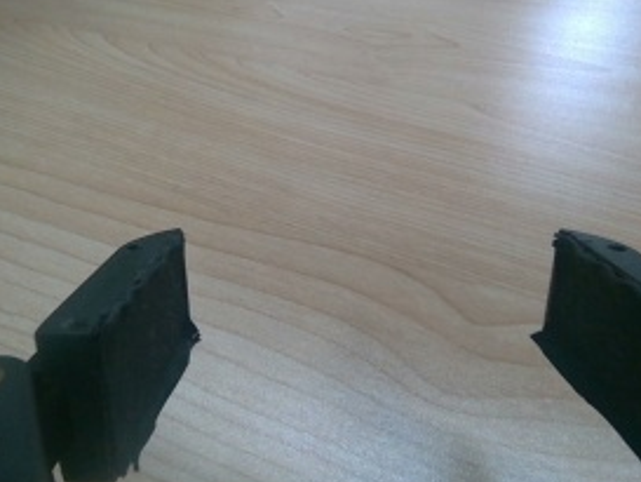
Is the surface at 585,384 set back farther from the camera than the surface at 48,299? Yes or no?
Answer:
no
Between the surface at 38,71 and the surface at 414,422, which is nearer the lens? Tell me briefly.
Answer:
Going with the surface at 414,422.
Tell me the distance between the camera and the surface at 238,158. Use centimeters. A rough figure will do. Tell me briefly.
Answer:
That's 21 centimetres.
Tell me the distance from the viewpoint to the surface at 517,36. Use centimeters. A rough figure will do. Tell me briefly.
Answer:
Somewhere near 26 centimetres.
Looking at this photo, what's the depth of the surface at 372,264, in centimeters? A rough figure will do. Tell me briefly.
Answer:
The surface at 372,264 sits about 17 centimetres away.
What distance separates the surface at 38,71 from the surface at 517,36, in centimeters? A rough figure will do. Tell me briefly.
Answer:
About 25 centimetres apart.
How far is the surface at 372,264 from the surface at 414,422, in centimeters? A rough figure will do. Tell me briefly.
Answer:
About 5 centimetres, straight-line.
